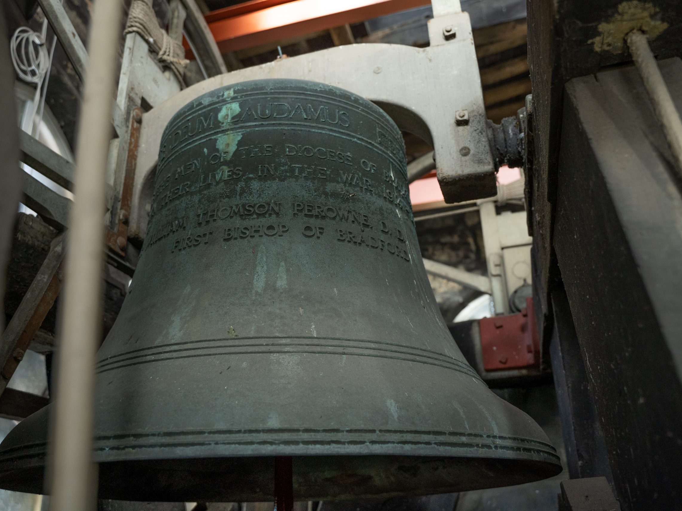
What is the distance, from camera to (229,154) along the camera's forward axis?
1.18 metres

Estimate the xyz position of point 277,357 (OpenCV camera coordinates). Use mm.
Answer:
(-96, 156, 863)

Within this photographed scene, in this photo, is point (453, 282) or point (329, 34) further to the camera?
point (453, 282)

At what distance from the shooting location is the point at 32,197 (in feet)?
5.53

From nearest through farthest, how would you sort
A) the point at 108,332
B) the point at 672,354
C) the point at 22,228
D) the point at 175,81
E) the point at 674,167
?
the point at 672,354 < the point at 674,167 < the point at 22,228 < the point at 108,332 < the point at 175,81

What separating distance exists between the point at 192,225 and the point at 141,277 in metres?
0.17

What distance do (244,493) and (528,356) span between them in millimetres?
1659

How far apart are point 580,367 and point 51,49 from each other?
267 centimetres

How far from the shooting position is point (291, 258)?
3.44ft

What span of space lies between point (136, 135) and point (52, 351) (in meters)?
0.91

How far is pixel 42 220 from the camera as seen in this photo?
6.01 ft

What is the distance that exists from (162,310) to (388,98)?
55.1 inches

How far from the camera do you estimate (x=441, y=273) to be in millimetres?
4881

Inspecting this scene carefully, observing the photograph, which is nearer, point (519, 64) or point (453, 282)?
point (519, 64)

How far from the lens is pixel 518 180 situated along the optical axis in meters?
4.45

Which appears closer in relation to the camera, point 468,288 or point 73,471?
point 73,471

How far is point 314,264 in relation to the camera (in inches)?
41.4

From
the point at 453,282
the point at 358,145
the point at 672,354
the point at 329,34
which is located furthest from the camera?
the point at 453,282

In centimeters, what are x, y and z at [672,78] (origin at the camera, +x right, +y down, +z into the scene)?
(47, -25, 81)

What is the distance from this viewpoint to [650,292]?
25.8 inches

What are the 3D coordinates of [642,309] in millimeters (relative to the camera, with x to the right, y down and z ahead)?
(364, 65, 681)

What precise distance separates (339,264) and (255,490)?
29.3 inches

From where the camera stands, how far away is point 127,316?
110cm
